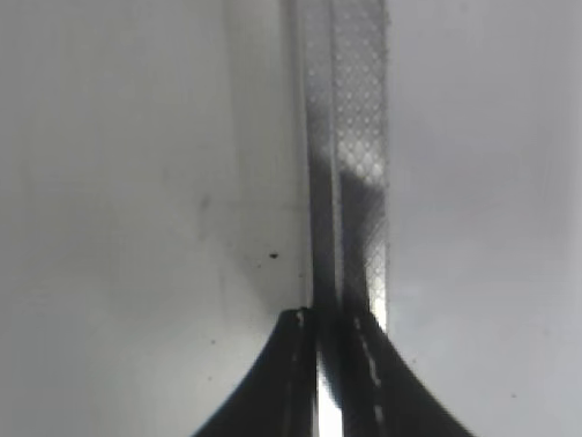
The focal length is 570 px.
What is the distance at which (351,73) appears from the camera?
10.6cm

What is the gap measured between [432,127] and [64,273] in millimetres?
81

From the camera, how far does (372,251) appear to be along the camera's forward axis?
0.380 feet

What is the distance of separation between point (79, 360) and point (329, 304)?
56 mm

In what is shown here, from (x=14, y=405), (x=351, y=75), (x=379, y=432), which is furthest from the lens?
(x=14, y=405)

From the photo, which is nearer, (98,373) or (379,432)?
(379,432)

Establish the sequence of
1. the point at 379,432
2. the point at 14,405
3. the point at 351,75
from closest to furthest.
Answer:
the point at 379,432 → the point at 351,75 → the point at 14,405

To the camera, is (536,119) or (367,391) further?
(536,119)

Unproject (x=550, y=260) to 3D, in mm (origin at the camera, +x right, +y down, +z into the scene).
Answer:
(56, 9, 123)

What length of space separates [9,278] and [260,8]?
0.074 meters

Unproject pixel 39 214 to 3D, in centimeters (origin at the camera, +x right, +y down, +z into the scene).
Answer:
(-5.0, -0.1, 11.6)

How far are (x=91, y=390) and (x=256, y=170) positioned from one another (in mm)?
62

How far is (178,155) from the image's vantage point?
0.113 meters

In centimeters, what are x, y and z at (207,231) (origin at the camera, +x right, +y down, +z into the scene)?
(-1.7, 0.3, 11.8)

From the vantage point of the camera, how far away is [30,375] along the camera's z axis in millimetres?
127

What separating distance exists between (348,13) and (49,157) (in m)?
0.063

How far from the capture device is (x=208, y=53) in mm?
108

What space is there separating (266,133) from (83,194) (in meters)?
0.039

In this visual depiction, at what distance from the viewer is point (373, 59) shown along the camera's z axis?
0.346 feet

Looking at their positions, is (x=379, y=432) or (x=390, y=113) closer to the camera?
(x=379, y=432)

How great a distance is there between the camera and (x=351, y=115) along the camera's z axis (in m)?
0.108

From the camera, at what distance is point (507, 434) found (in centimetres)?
13.6

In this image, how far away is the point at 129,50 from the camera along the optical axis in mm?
107
